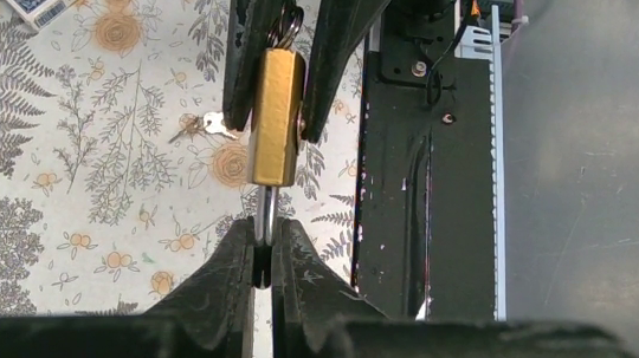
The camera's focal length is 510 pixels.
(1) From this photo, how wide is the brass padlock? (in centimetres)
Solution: 1.1 centimeters
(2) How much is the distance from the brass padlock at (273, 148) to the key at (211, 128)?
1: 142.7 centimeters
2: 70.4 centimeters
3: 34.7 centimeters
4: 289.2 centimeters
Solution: 3
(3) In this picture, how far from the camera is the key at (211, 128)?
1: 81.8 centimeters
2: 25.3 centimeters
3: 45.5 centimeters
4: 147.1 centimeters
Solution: 3
